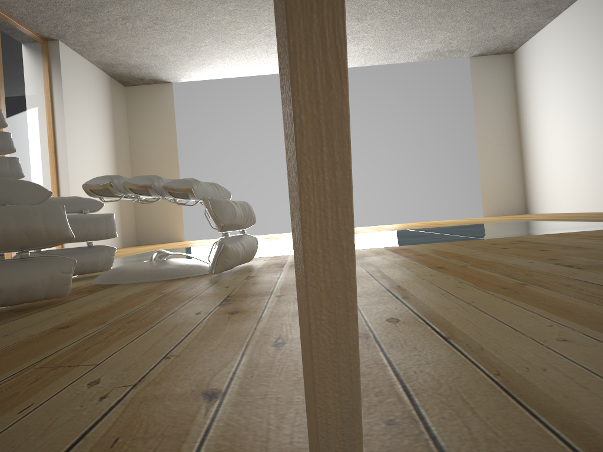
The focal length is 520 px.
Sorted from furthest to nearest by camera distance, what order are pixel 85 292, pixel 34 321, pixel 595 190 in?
pixel 595 190 > pixel 85 292 > pixel 34 321

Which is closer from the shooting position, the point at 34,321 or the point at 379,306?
the point at 379,306

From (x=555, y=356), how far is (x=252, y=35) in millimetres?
6142

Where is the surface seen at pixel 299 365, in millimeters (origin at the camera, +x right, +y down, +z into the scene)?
(-3, 206, 690)

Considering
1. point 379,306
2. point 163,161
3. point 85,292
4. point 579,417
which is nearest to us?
point 579,417

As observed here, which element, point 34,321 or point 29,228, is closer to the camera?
point 34,321

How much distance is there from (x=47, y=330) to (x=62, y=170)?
531 cm

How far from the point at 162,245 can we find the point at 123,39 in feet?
8.34

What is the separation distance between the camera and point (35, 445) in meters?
0.49

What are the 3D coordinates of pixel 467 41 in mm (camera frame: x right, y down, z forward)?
(2281, -2325, 7183)

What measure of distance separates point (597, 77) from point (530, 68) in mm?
1732

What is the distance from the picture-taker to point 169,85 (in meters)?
8.03

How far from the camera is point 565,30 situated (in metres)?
6.34

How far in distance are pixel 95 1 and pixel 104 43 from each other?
1.16 m

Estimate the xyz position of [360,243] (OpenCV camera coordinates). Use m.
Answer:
(0.39, 0.22, 3.43)

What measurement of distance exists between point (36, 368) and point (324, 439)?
0.65 m

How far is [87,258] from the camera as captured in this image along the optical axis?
8.02 feet

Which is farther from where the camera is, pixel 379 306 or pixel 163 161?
pixel 163 161

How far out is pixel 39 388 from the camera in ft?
2.24

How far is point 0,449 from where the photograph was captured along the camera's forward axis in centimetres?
49

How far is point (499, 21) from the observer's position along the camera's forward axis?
649 centimetres

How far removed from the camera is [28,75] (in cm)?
550

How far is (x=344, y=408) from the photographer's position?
301 mm
